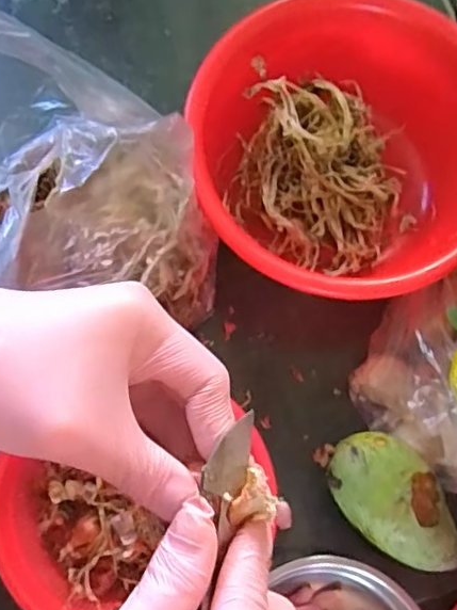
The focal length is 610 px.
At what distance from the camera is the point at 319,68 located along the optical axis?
78.1 centimetres

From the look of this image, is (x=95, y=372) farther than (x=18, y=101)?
No

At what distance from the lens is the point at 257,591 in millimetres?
209

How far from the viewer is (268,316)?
2.595 ft

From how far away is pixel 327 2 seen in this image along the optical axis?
74.0 cm

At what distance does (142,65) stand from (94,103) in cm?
16.6

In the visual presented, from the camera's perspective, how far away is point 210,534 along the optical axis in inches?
8.26

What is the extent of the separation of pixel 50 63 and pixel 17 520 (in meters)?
0.45

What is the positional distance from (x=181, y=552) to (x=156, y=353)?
7.5 centimetres

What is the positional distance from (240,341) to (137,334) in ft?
1.63

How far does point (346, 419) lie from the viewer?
0.72 meters

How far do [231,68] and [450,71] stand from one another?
247 mm

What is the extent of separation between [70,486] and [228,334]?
0.25 m

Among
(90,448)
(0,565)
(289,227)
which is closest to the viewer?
(90,448)

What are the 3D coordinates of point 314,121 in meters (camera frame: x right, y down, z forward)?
(0.096, -0.206, 0.734)

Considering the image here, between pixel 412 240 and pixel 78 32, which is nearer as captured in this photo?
pixel 412 240

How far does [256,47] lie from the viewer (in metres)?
0.74

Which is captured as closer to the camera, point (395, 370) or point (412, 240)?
point (395, 370)

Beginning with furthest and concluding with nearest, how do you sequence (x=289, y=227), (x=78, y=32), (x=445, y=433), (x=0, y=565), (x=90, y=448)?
(x=78, y=32) → (x=289, y=227) → (x=445, y=433) → (x=0, y=565) → (x=90, y=448)

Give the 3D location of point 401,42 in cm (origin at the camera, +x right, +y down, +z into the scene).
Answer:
(19.3, -29.3, 74.9)

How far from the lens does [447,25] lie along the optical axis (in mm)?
729

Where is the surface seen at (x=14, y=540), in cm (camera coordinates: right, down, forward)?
(-20.8, 22.8, 55.2)

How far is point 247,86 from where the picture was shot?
739 millimetres
